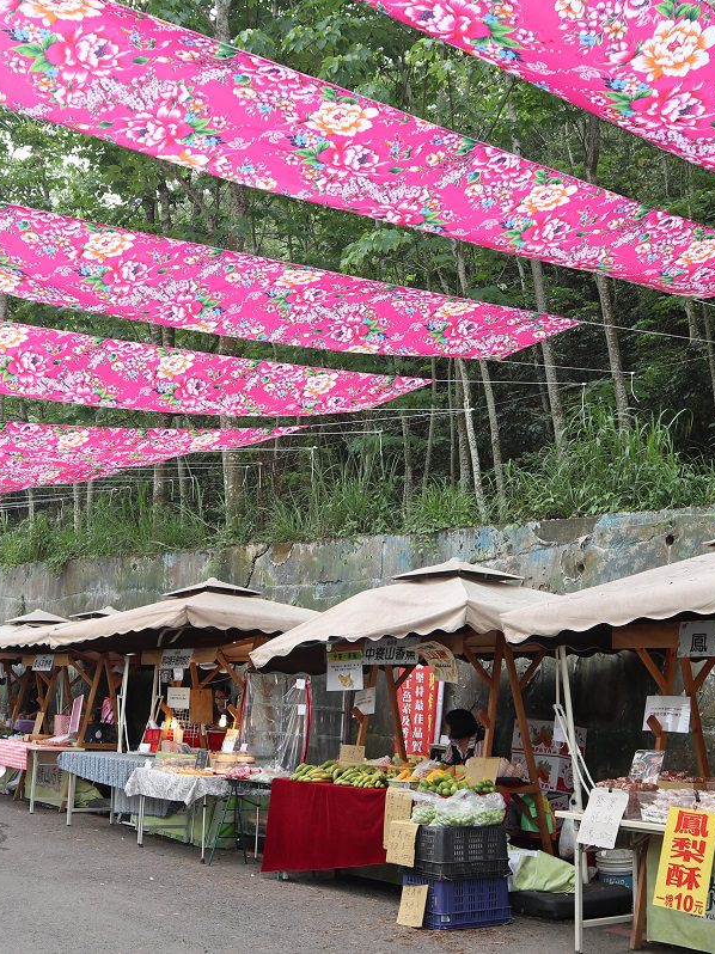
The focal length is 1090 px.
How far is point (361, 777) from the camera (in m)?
7.61
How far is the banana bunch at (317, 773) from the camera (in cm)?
795.5
